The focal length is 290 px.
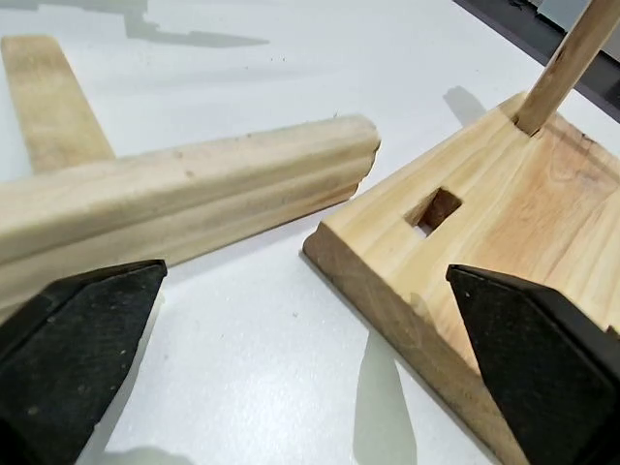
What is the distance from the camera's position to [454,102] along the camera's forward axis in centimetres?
25.3

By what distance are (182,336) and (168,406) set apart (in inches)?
0.83

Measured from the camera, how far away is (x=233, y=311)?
109 mm

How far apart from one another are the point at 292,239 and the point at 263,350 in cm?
5.1

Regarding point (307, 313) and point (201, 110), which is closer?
point (307, 313)

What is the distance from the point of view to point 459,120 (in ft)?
0.778

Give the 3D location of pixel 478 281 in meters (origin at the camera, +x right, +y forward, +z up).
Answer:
(0.047, 0.081, -0.009)

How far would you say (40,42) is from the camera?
0.155m

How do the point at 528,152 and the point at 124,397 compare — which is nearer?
the point at 124,397

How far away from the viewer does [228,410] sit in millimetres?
92

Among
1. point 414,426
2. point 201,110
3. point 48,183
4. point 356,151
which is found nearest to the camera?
point 48,183

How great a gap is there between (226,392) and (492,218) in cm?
13.6

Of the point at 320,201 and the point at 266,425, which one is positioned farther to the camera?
the point at 320,201

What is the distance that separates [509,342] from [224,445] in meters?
0.083

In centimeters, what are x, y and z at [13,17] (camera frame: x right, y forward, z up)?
(-17.1, 16.0, 13.4)

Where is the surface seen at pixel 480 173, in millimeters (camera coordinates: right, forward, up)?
(91, 156, 40)

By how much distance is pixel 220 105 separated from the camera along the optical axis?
6.59 inches

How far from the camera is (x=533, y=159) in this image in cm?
17.8

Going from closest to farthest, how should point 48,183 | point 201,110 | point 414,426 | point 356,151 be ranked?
point 48,183
point 414,426
point 356,151
point 201,110

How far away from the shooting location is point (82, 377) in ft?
0.207

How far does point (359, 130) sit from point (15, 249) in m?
0.122

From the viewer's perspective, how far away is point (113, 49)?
0.168 metres

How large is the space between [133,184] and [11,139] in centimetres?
8.6
